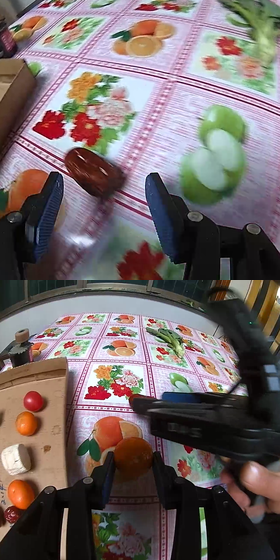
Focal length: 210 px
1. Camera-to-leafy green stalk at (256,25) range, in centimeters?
Maybe 19.8 centimetres.
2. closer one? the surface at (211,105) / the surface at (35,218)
The surface at (35,218), it seems.
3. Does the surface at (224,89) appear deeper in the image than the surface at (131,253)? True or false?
True.
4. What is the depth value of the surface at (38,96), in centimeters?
Close to 21.6 centimetres.
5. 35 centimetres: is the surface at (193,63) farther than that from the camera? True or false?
False.
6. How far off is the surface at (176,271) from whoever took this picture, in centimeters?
Maybe 11.8 centimetres.
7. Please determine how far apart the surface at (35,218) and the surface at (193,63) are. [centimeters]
Roughly 20.1 centimetres.
